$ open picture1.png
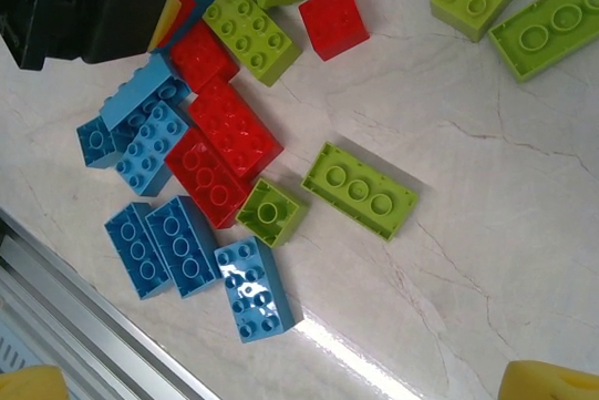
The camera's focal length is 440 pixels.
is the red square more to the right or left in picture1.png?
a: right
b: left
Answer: b
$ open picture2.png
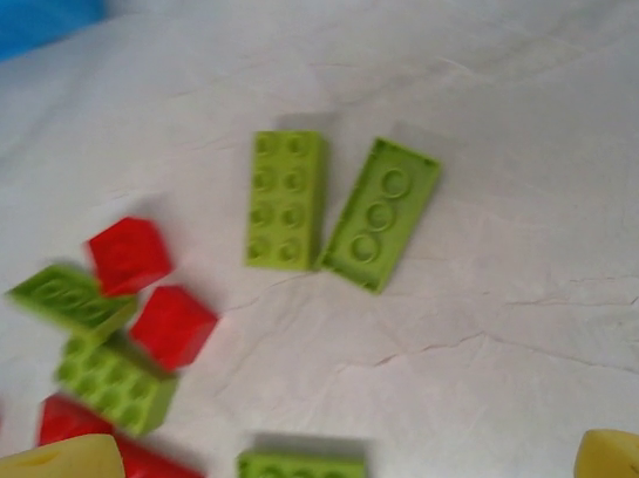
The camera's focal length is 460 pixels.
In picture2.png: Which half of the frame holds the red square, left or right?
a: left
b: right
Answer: a
